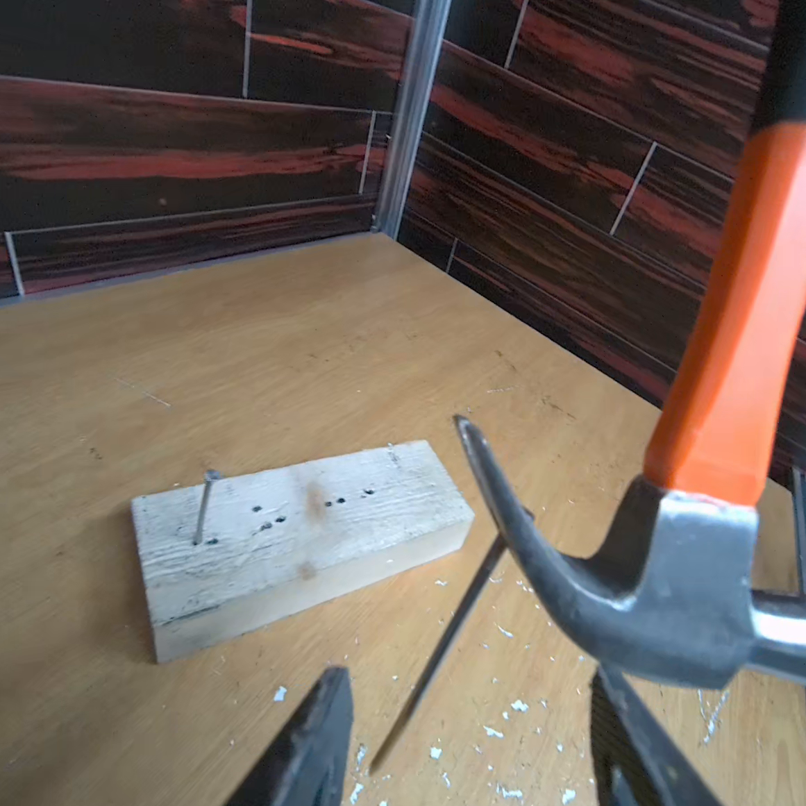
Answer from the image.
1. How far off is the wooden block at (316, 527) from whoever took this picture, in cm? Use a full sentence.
The wooden block at (316, 527) appears at a camera distance of 28.7 cm.
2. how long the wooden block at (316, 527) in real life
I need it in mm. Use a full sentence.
From one end to the other, the wooden block at (316, 527) is roughly 198 mm.
